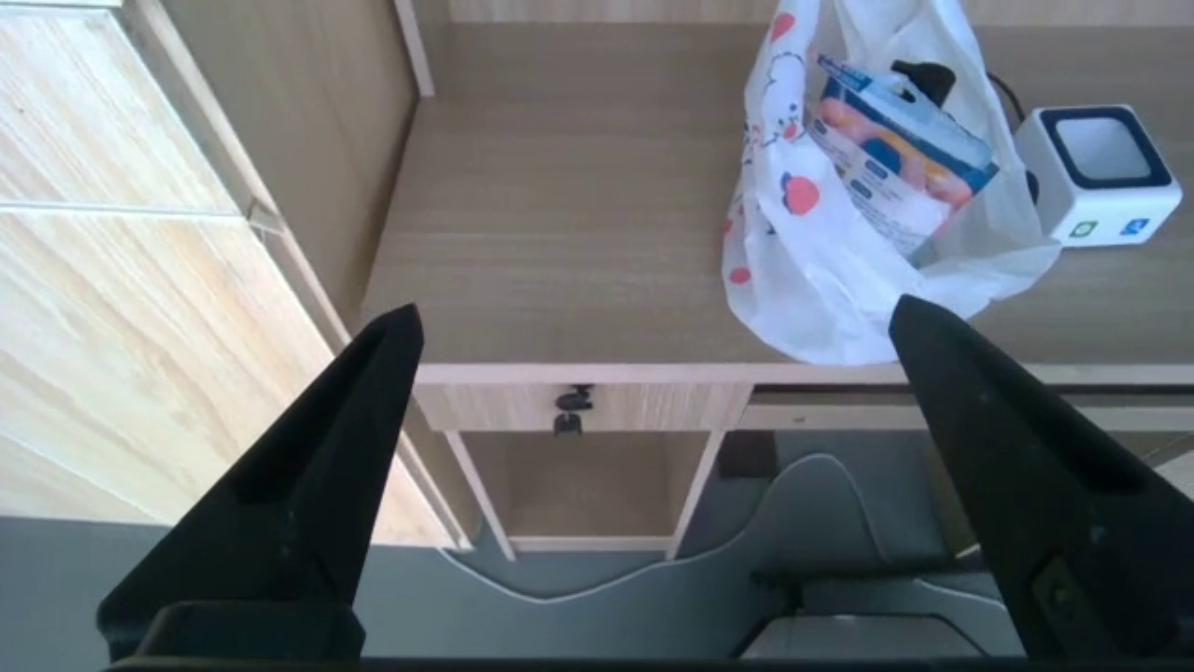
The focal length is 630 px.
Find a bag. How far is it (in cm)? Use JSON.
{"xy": [818, 277], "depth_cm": 42.0}
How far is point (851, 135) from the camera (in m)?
0.425
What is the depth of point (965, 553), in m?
1.098
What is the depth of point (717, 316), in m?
0.495
